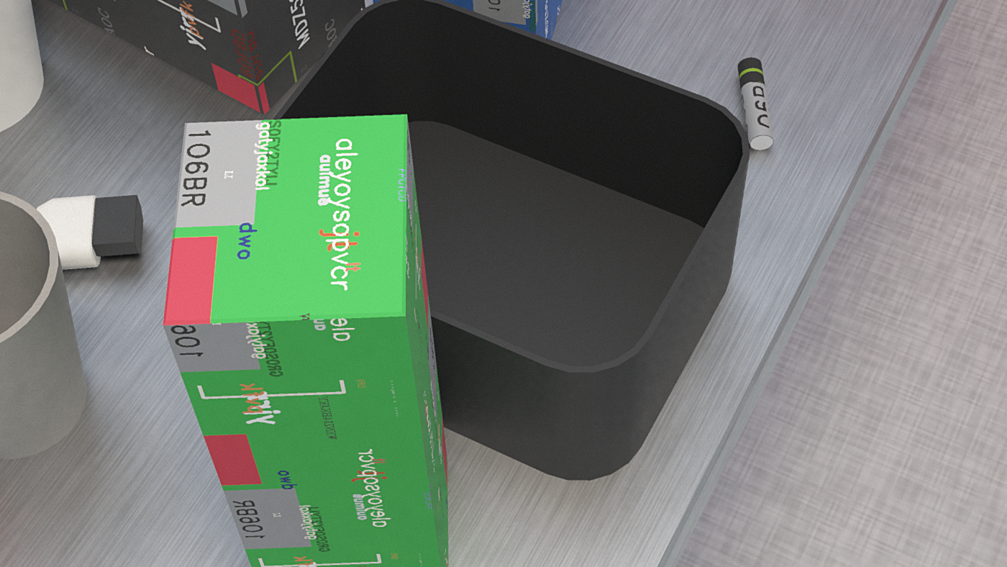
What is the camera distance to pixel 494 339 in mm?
547

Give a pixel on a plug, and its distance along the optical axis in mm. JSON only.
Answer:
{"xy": [94, 227], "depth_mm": 656}

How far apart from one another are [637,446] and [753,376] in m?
0.057

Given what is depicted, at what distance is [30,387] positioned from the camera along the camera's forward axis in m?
0.574

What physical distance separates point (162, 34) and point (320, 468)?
0.303 meters

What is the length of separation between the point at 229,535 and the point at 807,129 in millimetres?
297

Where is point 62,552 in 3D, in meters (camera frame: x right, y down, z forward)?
(-0.161, 0.098, 0.591)

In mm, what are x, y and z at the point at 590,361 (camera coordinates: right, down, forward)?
(34, 30, 628)

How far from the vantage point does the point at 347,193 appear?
0.428 m

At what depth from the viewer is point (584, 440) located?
1.892 ft

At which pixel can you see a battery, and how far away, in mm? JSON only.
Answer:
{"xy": [755, 103], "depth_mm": 690}

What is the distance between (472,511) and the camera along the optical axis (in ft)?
1.956

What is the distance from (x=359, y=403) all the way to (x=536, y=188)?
25.2 cm

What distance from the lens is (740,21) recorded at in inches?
28.79

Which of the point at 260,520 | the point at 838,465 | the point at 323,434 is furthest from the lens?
the point at 838,465

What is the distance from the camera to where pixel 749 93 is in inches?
27.33

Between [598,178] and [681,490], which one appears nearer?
[681,490]

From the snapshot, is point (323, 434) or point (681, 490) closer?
point (323, 434)

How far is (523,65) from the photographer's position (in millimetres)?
641
